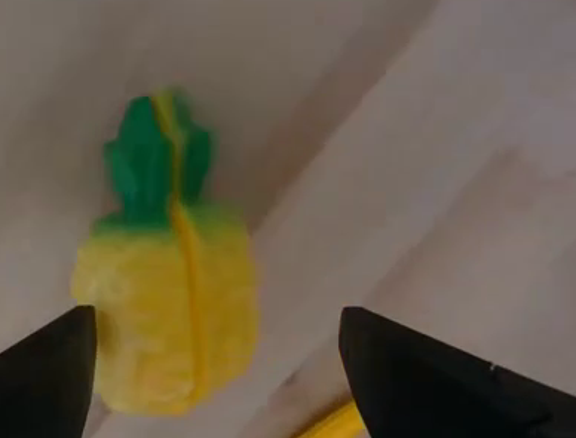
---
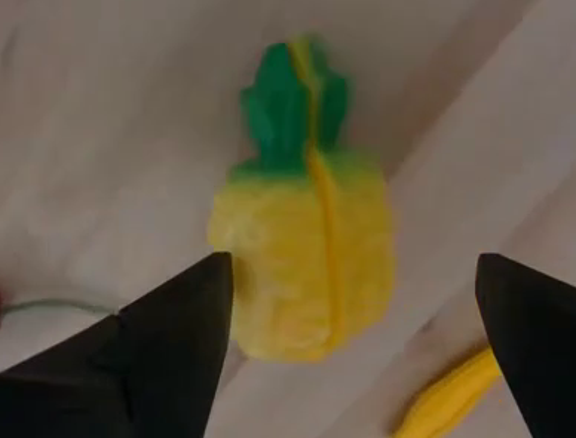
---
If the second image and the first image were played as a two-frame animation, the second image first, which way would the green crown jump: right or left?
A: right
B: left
B
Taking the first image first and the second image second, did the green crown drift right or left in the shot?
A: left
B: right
B
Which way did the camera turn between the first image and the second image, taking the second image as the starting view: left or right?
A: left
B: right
B
